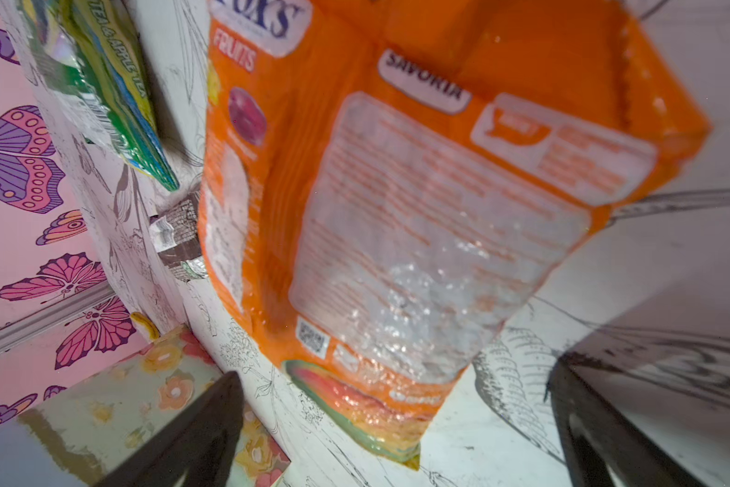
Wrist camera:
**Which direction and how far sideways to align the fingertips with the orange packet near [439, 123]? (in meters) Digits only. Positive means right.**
+0.010

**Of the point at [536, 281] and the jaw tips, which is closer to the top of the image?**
the point at [536, 281]

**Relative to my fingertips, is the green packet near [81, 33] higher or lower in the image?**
higher

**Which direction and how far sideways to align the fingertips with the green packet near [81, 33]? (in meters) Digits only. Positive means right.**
-0.141

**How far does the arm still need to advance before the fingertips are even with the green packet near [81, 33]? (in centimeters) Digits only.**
10.2

